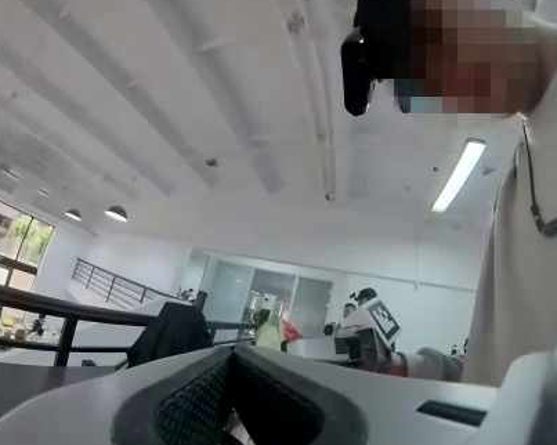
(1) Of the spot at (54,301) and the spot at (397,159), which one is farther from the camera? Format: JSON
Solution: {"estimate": "spot at (397,159)"}
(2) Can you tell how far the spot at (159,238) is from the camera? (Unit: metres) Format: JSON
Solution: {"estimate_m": 4.82}
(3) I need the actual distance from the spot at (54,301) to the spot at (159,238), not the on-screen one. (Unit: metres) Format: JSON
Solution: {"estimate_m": 4.77}
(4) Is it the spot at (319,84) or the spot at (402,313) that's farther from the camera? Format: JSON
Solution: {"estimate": "spot at (402,313)"}
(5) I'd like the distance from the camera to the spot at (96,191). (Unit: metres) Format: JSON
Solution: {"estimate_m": 4.77}
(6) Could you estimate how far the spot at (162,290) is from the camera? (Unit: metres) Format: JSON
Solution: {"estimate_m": 4.25}
